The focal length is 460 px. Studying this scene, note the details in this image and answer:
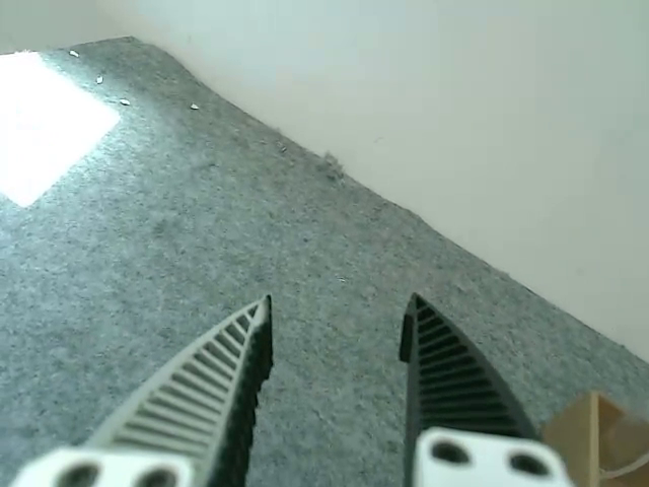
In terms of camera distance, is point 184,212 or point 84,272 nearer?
point 84,272

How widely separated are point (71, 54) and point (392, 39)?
0.345 meters

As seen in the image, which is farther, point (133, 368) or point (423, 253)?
point (423, 253)

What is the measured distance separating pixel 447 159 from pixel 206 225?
242 millimetres

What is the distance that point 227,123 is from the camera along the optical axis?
0.502m

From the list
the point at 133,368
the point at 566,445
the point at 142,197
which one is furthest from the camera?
the point at 142,197

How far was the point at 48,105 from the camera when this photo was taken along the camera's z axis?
41.7cm

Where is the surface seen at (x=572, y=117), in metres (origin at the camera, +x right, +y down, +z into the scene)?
(0.208, -0.109, 0.386)

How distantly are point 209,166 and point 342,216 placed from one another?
13.4 cm

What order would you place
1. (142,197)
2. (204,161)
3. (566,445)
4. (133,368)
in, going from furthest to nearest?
1. (204,161)
2. (142,197)
3. (566,445)
4. (133,368)

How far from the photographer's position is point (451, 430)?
0.277 feet

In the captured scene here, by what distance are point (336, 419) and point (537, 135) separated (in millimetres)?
299

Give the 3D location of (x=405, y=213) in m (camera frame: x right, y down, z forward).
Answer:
(0.086, -0.035, 0.487)

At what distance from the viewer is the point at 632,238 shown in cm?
40.6

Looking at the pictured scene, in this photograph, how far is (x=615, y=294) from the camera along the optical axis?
434mm

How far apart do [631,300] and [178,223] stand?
1.357ft

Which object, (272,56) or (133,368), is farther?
(272,56)

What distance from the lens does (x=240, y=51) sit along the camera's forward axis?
1.662 ft

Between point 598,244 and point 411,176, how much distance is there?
0.605 feet

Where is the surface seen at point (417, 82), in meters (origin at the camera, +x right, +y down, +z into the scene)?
(0.087, -0.154, 0.432)

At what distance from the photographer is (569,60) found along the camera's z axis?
14.53 inches

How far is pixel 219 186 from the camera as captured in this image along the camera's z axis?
1.360 ft

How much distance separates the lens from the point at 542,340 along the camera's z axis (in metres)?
0.409
